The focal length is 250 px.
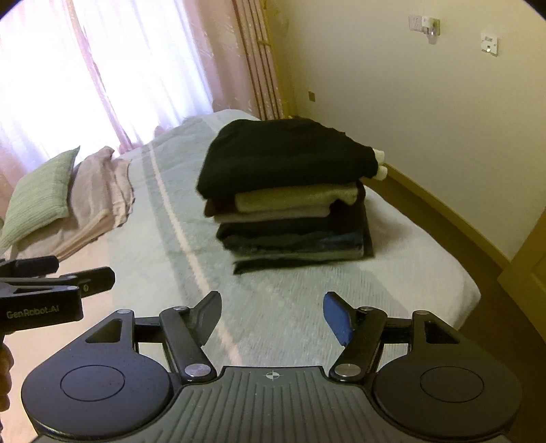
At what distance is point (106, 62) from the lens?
1145 millimetres

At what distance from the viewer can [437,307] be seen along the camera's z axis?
0.41 meters

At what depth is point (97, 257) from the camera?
0.74 metres

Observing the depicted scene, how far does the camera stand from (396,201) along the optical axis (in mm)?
1425

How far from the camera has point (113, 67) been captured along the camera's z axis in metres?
1.19

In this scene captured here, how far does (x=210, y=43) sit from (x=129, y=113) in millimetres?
773

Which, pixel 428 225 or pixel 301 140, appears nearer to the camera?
pixel 301 140

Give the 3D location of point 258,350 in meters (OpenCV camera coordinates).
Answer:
(-0.016, 0.215, 0.428)

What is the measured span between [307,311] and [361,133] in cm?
145.7

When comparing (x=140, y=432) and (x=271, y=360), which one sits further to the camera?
(x=271, y=360)

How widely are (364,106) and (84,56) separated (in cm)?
187.7

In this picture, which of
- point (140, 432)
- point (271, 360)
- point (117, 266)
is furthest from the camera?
point (117, 266)

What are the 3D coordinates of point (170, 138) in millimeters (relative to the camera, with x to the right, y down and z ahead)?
(-513, -509, 1217)

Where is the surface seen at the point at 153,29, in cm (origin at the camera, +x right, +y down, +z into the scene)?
(-76.6, -138.1, 116.1)

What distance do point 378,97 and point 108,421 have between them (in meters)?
1.61

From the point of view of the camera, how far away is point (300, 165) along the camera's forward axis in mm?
394

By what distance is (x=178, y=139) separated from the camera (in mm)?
1174

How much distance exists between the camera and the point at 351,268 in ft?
1.67

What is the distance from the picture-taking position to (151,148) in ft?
3.93

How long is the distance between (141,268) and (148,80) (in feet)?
4.77

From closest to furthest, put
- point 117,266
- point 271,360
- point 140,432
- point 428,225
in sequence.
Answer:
1. point 140,432
2. point 271,360
3. point 117,266
4. point 428,225

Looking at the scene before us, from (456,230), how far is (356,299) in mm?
1191

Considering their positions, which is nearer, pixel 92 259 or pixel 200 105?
pixel 92 259
